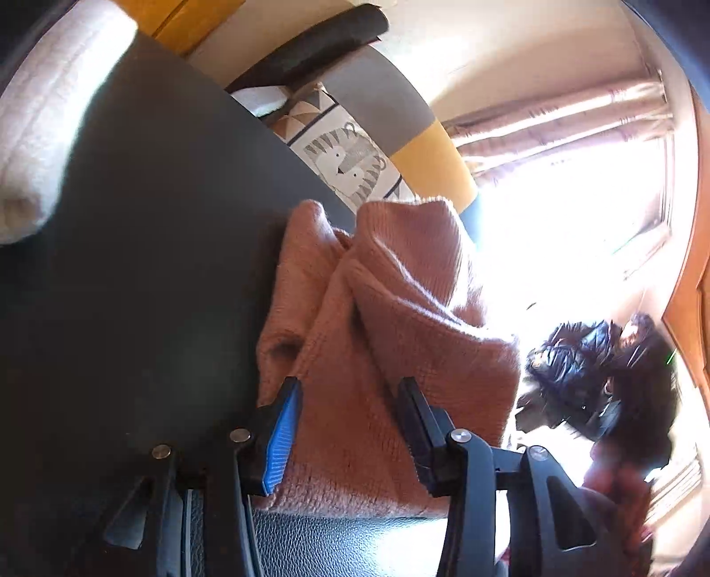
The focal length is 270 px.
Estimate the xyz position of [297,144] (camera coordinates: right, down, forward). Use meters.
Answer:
(-0.144, -0.448, 0.633)

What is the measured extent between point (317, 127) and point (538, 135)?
1003 millimetres

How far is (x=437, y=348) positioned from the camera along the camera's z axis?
0.116m

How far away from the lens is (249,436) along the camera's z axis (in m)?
0.070

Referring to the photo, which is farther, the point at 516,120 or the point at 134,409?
the point at 516,120

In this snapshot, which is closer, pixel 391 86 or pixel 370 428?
pixel 370 428

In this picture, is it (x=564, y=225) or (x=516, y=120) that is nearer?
(x=516, y=120)

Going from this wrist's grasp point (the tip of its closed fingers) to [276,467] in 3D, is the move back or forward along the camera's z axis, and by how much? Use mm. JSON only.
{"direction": "back", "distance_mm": 62}

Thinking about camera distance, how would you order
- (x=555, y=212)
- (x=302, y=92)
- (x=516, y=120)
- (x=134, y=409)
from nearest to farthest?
(x=134, y=409), (x=302, y=92), (x=516, y=120), (x=555, y=212)

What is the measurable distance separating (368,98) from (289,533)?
3.277ft

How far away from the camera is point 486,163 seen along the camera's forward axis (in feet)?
3.190

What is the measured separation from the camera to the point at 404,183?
0.817 metres

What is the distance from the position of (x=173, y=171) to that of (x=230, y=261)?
89mm

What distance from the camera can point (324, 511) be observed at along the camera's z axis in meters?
0.086

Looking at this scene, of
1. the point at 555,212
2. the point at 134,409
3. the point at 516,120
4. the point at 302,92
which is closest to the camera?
the point at 134,409

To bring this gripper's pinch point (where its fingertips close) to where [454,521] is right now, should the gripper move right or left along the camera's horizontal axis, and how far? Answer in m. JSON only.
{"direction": "right", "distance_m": 0.023}

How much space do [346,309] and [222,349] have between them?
7.2 centimetres

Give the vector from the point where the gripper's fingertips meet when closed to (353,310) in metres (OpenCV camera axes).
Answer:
(0.002, -0.034, 0.002)

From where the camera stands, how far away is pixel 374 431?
111 mm

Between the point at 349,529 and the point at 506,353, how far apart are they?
144mm

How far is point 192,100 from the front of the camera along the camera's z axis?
0.204 meters

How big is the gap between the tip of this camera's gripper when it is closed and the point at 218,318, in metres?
0.082

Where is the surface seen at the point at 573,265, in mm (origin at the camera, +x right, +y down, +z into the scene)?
(1319, -265, 1202)

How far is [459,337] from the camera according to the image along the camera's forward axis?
0.115 m

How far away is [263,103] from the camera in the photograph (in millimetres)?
415

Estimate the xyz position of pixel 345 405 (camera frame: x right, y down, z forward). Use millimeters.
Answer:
(-2, 42, 115)

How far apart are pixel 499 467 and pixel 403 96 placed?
1017 millimetres
